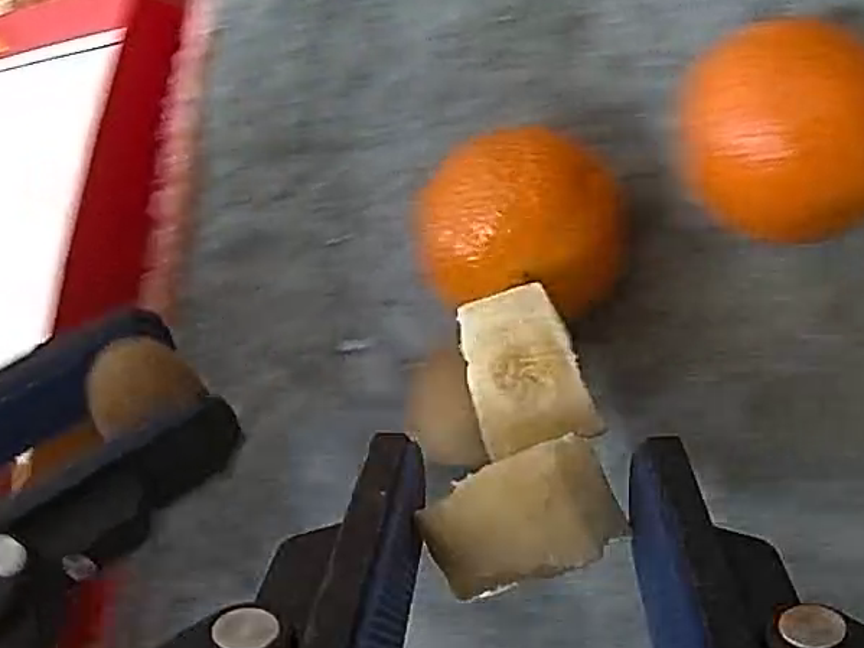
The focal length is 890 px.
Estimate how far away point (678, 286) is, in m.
0.149
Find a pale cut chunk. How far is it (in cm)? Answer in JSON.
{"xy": [522, 520], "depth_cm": 11.3}
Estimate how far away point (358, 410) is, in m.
0.182
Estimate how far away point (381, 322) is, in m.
0.184
